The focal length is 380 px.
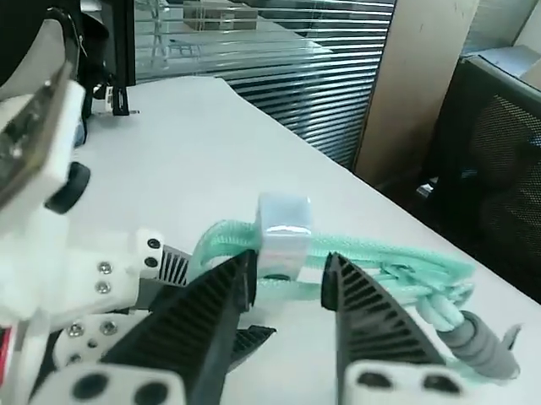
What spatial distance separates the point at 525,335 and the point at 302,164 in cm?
33.0

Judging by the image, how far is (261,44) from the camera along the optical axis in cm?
80.4

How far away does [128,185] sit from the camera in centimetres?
45.1

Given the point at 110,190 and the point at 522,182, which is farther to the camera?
the point at 522,182

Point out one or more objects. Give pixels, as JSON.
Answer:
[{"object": "braided teal cord", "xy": [397, 270]}]

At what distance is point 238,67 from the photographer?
31.27 inches

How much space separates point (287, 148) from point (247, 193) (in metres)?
0.13

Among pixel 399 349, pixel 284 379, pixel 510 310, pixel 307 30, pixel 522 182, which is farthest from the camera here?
pixel 307 30

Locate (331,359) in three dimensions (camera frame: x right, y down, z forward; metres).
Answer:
(0.046, 0.137, 0.334)

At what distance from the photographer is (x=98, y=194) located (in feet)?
1.41

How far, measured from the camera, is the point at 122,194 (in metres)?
0.44

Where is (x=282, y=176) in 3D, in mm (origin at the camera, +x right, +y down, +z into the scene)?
(5, -36, 518)

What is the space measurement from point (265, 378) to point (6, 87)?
0.36 m

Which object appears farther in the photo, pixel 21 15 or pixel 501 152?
pixel 501 152

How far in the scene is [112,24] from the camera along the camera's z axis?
0.53 metres

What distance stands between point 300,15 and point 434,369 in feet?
2.86

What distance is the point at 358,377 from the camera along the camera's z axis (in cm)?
7.4

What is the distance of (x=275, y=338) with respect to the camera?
33.8 cm
